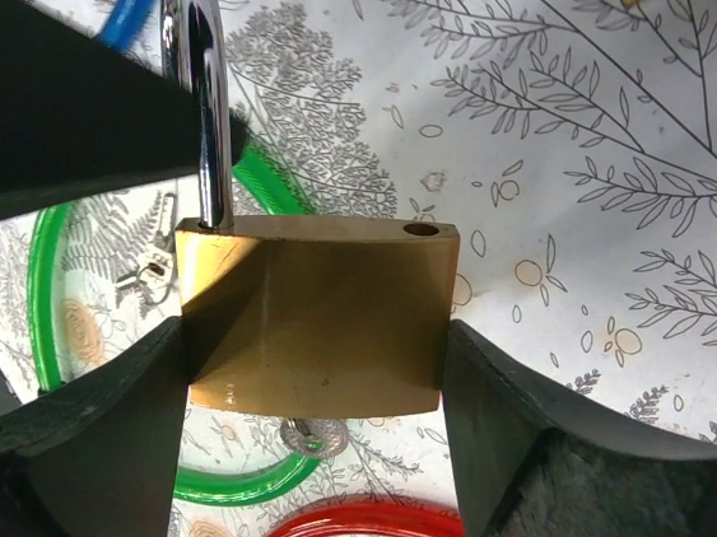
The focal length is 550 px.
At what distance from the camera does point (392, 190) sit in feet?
0.61

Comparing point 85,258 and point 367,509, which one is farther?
point 85,258

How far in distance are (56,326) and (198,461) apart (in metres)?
0.12

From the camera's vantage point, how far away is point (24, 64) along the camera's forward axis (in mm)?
111

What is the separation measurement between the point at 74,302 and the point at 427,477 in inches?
8.38

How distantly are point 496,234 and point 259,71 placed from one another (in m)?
0.10

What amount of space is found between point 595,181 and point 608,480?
4.49 inches

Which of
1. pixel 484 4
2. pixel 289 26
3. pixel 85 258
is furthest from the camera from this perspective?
pixel 85 258

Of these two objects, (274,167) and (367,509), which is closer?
(274,167)

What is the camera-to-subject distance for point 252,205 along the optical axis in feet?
0.71

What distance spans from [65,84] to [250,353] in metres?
0.07

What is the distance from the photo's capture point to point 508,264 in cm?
17.6

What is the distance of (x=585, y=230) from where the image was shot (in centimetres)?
16.2

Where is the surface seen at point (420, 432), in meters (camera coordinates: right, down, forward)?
(0.023, 0.062, 0.212)

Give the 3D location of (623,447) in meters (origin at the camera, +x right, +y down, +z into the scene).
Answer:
(0.030, 0.020, 0.065)

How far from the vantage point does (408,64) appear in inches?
6.73

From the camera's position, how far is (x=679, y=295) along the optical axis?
0.16 meters

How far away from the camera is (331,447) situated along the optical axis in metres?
0.17

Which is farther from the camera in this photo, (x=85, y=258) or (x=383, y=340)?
(x=85, y=258)

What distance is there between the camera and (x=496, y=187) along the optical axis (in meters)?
0.17

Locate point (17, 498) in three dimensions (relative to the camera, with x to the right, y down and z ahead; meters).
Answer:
(-0.037, 0.025, 0.057)

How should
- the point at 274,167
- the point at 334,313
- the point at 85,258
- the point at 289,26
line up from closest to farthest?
1. the point at 334,313
2. the point at 289,26
3. the point at 274,167
4. the point at 85,258

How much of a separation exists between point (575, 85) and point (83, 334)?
278mm
